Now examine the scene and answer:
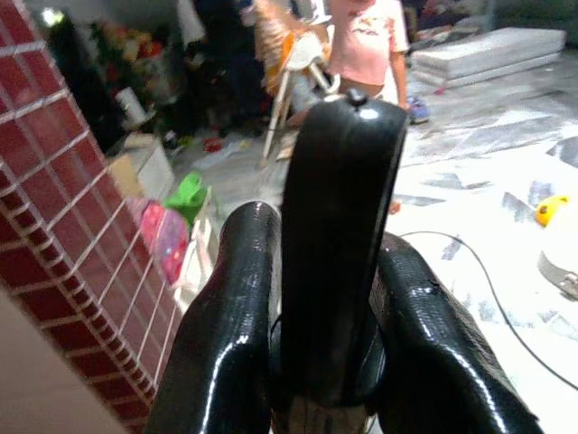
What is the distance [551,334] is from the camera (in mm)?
921

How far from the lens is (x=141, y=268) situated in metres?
0.528

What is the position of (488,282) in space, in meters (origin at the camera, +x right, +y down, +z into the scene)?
(0.588, 0.197, 1.092)

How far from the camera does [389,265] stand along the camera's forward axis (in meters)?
0.070

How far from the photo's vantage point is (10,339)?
39.3cm

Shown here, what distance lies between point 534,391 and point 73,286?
0.952 meters

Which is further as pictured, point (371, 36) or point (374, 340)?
point (371, 36)

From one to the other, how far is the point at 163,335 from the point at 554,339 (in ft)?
3.056

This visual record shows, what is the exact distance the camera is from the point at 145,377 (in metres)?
0.465

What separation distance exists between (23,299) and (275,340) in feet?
1.297

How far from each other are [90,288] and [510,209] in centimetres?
140.6

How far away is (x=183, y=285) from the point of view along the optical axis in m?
0.805

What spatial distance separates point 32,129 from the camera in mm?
358

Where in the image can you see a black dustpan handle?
(339, 245)

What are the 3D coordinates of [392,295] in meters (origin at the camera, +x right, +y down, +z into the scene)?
(0.018, 0.014, 0.065)

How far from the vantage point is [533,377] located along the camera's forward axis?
84.9cm

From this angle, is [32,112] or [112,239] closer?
[32,112]

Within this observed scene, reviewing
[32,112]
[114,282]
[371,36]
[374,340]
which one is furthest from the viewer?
[371,36]
